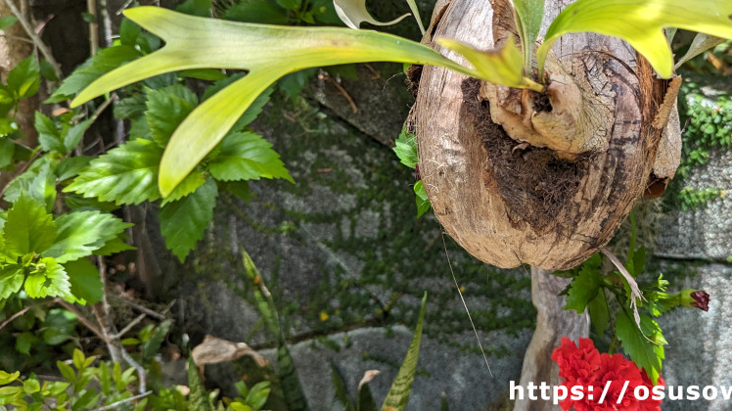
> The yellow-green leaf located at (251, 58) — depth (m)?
Estimated at 0.458 metres.
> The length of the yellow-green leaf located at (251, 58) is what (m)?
I'd say 0.271 metres.
